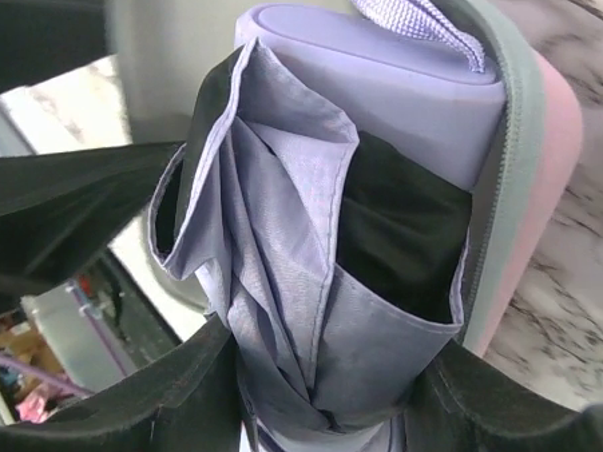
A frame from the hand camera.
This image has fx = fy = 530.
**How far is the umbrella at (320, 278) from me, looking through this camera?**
0.092 m.

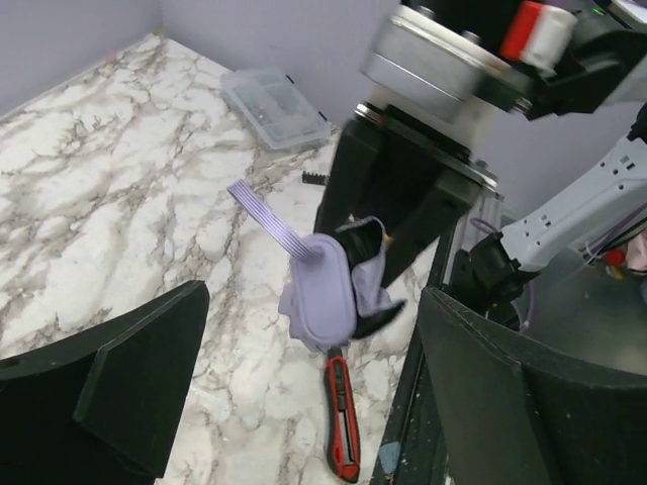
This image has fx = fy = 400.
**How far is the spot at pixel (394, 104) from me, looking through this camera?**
0.198 m.

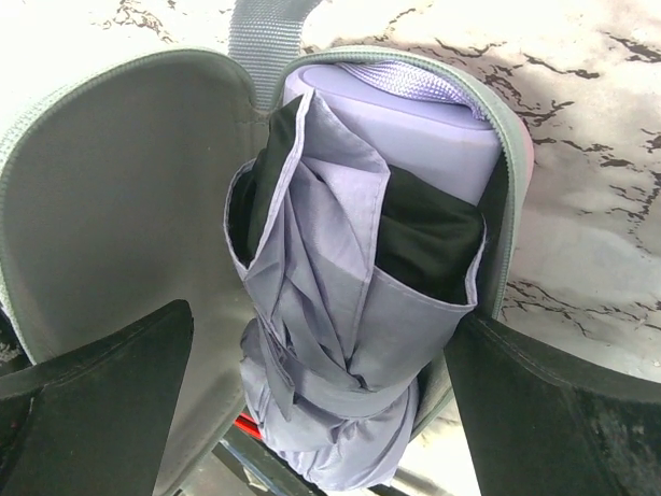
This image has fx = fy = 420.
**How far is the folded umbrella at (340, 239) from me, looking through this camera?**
0.111 m.

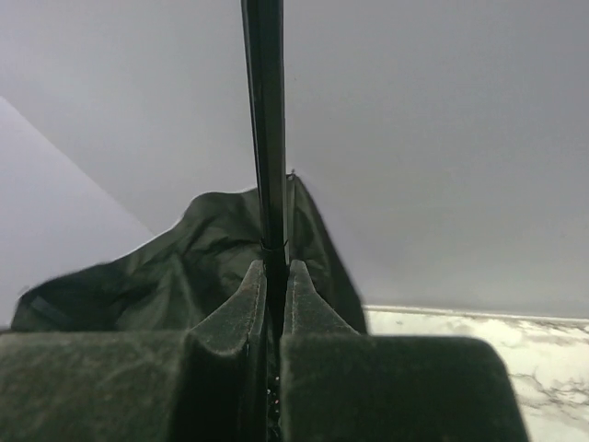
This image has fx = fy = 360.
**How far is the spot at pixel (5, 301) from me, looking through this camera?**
0.656 m.

